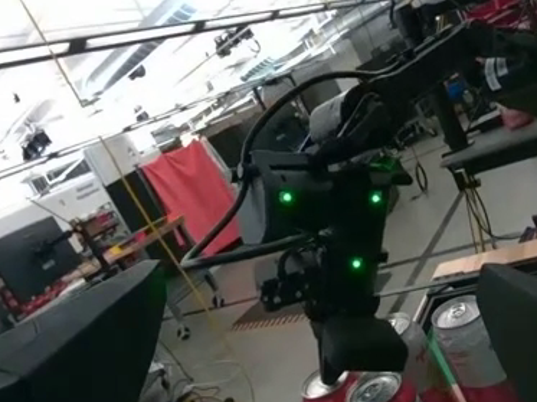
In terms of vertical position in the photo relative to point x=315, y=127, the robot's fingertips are further down.
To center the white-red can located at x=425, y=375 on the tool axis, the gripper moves 14 centimeters right and 27 centimeters down.
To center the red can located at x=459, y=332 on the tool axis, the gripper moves 16 centimeters right and 21 centimeters down.
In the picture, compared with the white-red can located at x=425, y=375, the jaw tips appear higher.
